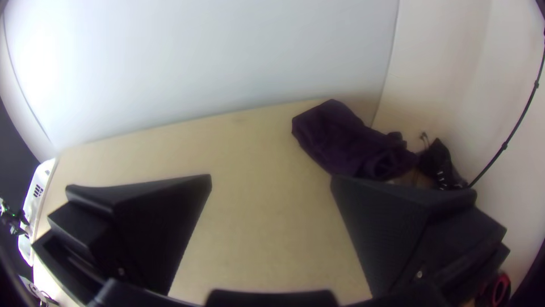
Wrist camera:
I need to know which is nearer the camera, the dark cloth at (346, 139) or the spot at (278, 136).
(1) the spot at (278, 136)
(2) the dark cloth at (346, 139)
(2) the dark cloth at (346, 139)
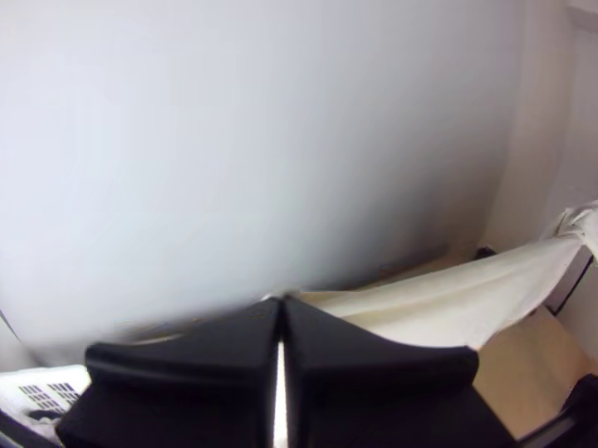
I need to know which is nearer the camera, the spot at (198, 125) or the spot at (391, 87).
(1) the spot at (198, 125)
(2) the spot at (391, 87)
(1) the spot at (198, 125)
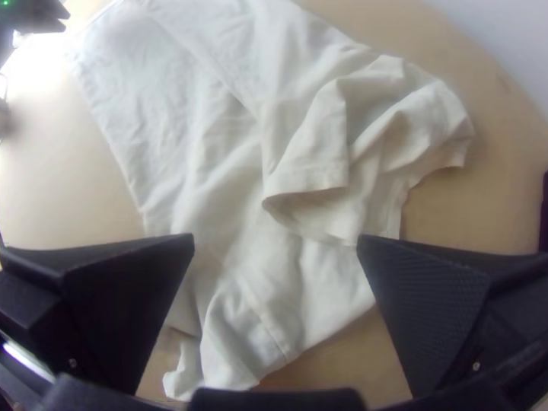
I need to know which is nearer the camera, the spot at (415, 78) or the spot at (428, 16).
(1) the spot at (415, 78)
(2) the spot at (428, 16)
(1) the spot at (415, 78)
